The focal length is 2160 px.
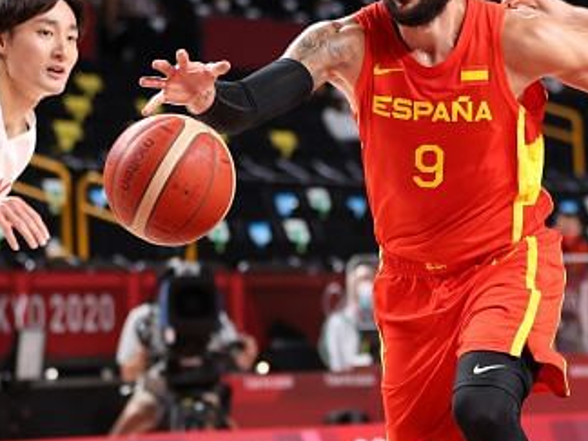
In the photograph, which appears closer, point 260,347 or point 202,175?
point 202,175

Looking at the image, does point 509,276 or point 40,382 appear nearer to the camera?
point 509,276

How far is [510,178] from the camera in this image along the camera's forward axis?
6.06 meters

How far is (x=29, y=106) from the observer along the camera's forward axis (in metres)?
6.65

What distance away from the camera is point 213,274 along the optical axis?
16.0 meters

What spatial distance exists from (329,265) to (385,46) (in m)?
12.7

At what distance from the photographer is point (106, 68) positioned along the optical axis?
73.9 ft

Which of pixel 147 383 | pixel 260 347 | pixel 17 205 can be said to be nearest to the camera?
pixel 17 205

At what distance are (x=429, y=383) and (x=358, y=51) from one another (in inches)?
38.0

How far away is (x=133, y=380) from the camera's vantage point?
599 inches

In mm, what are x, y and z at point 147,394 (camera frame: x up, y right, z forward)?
(-1201, -1007, 14880)

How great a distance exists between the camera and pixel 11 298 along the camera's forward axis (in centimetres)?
1630

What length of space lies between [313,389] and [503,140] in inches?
440

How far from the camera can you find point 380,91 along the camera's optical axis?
607 centimetres

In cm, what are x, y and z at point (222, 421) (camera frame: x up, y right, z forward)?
(-137, -49, 1468)

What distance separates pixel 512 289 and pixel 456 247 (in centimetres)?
20

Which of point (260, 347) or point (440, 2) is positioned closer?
point (440, 2)

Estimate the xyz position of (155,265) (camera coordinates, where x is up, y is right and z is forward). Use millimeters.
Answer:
(-368, -1122, 17504)

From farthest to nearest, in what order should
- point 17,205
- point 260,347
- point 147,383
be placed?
point 260,347
point 147,383
point 17,205

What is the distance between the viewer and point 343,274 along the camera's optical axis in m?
18.3

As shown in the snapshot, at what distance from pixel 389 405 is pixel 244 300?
11895mm

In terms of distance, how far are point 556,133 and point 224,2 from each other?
4.47 meters

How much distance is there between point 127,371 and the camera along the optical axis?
15.1 metres
